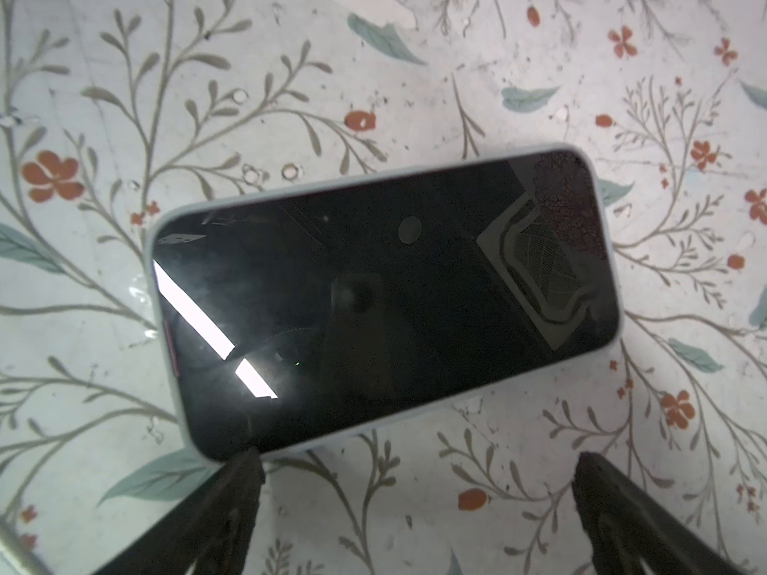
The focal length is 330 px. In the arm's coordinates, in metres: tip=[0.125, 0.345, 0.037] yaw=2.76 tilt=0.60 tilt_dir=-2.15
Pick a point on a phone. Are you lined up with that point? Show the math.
Phone: pixel (350, 302)
Where the gripper would land, going straight down: (409, 447)
Gap right in the picture ~ -0.021 m
Gap up in the picture ~ 0.047 m
Picture right, in the arm's axes = (cos(yaw), sin(yaw)) = (cos(2.76), sin(2.76)) = (-0.928, 0.372)
Picture up, in the arm's axes = (-sin(yaw), cos(yaw)) = (-0.372, -0.928)
Move = gap right * picture right + gap up * picture up = -0.021 * (-0.928, 0.372) + 0.047 * (-0.372, -0.928) = (0.002, -0.051) m
Goal = tip + move = (0.125, 0.345) + (0.002, -0.051) = (0.127, 0.294) m
Length of the move = sqrt(0.002**2 + (-0.051)**2) = 0.051 m
Lined up (within 0.02 m)? 0.051 >= 0.02, so no
